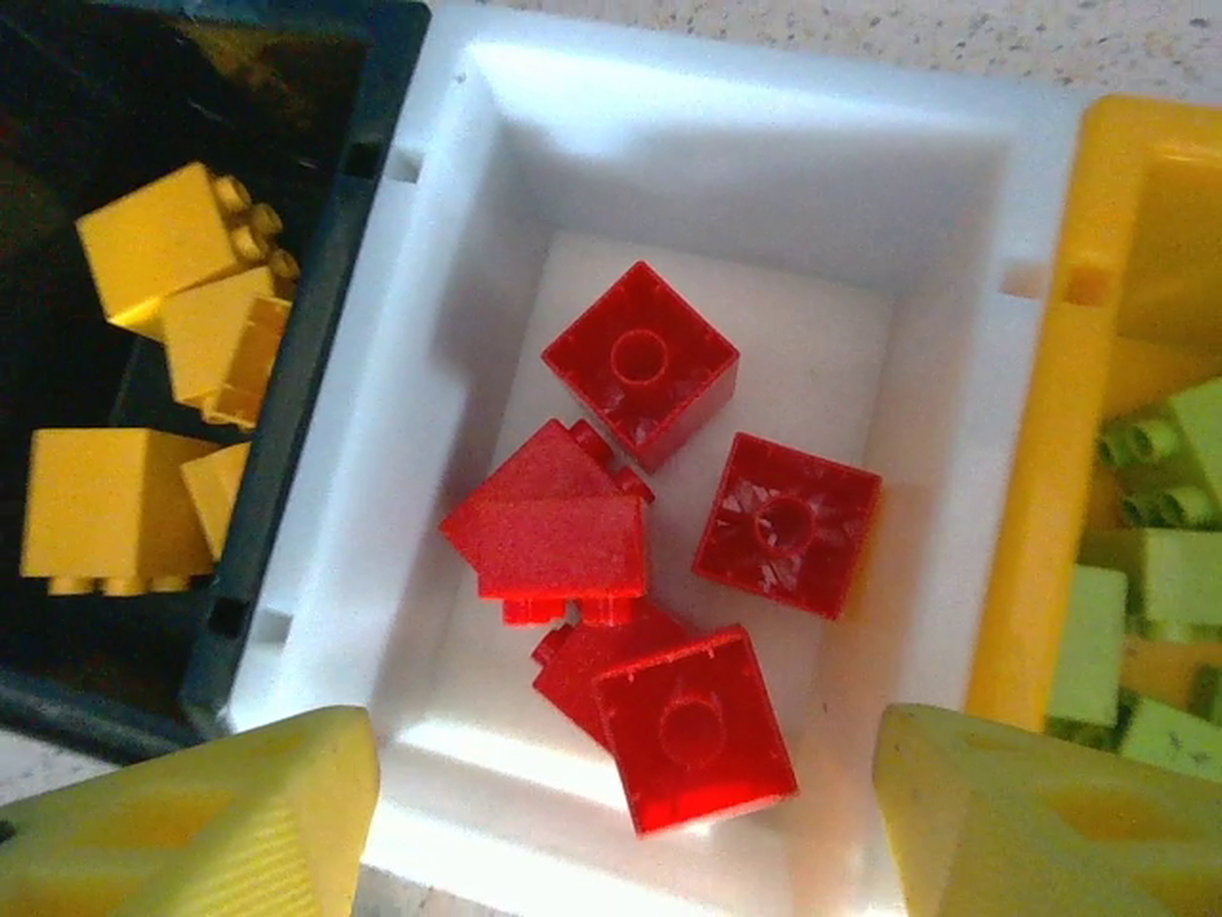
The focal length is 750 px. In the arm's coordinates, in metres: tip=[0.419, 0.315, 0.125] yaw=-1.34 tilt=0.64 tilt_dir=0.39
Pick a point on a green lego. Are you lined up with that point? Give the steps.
Green lego: at (1173, 568)
Spot straight below the gripper: (656, 692)
Error right in the picture ≈ 0.106 m
Error up in the picture ≈ 0.022 m
Picture right, in the arm's axes = (cos(yaw), sin(yaw)) = (cos(-1.34), sin(-1.34)) = (0.229, -0.973)
Picture up, in the arm's axes = (-sin(yaw), cos(yaw)) = (0.973, 0.229)
Move = error right × picture right + error up × picture up = 0.106 × (0.229, -0.973) + 0.022 × (0.973, 0.229) = (0.046, -0.098) m
Goal = tip + move = (0.419, 0.315) + (0.046, -0.098) = (0.465, 0.217) m
Distance to move = √(0.046² + (-0.098)²) = 0.108 m
Lined up (within 0.02 m)? 0.108 ≥ 0.02, so no
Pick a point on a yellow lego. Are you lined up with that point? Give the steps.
Yellow lego: at (111, 520)
Spot straight below the gripper: (656, 692)
Error right in the picture ≈ -0.140 m
Error up in the picture ≈ 0.038 m
Picture right, in the arm's axes = (cos(yaw), sin(yaw)) = (cos(-1.34), sin(-1.34)) = (0.229, -0.973)
Picture up, in the arm's axes = (-sin(yaw), cos(yaw)) = (0.973, 0.229)
Move = error right × picture right + error up × picture up = -0.140 × (0.229, -0.973) + 0.038 × (0.973, 0.229) = (0.005, 0.145) m
Goal = tip + move = (0.419, 0.315) + (0.005, 0.145) = (0.424, 0.460) m
Distance to move = √(0.005² + 0.145²) = 0.145 m
Lined up (within 0.02 m)? 0.145 ≥ 0.02, so no
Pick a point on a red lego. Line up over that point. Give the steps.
Red lego: at (642, 362)
Spot straight below the gripper: (656, 692)
Error right in the picture ≈ -0.003 m
Error up in the picture ≈ 0.071 m
Picture right, in the arm's axes = (cos(yaw), sin(yaw)) = (cos(-1.34), sin(-1.34)) = (0.229, -0.973)
Picture up, in the arm's axes = (-sin(yaw), cos(yaw)) = (0.973, 0.229)
Move = error right × picture right + error up × picture up = -0.003 × (0.229, -0.973) + 0.071 × (0.973, 0.229) = (0.068, 0.019) m
Goal = tip + move = (0.419, 0.315) + (0.068, 0.019) = (0.487, 0.334) m
Distance to move = √(0.068² + 0.019²) = 0.071 m
Lined up to begin with (within 0.02 m)? 0.071 ≥ 0.02, so no
